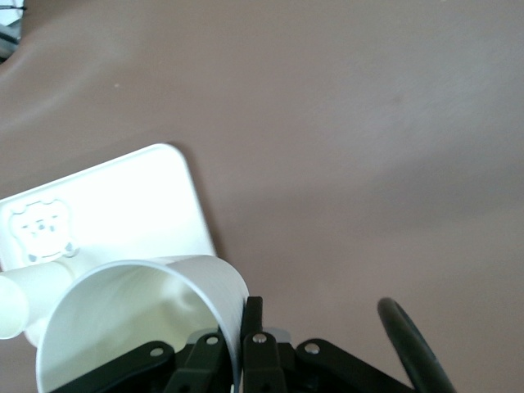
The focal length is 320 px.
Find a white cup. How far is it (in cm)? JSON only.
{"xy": [126, 304], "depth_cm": 17.1}
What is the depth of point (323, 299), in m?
0.377
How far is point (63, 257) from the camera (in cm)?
43.3
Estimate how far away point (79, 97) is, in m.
0.404
